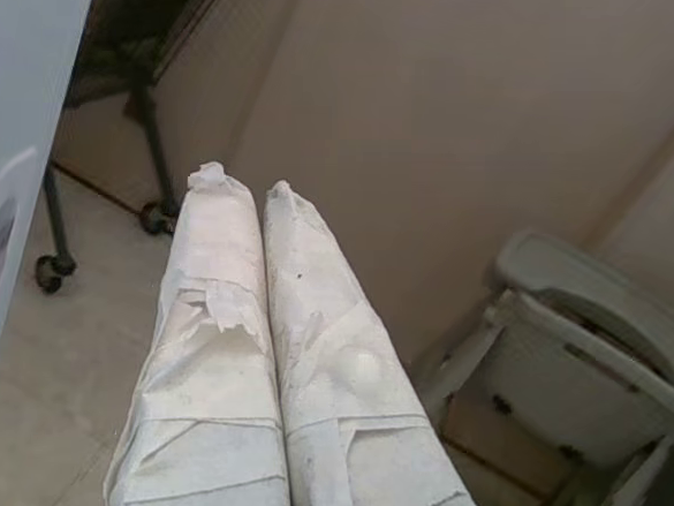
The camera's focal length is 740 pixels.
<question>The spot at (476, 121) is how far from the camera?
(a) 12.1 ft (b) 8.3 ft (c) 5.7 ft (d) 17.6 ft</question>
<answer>c</answer>
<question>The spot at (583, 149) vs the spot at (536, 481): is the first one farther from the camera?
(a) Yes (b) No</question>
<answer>b</answer>
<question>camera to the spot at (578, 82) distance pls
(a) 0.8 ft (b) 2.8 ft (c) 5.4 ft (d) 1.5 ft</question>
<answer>c</answer>
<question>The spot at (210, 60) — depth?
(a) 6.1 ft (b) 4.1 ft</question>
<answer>a</answer>
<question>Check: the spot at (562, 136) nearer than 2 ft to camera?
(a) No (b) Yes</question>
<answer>a</answer>
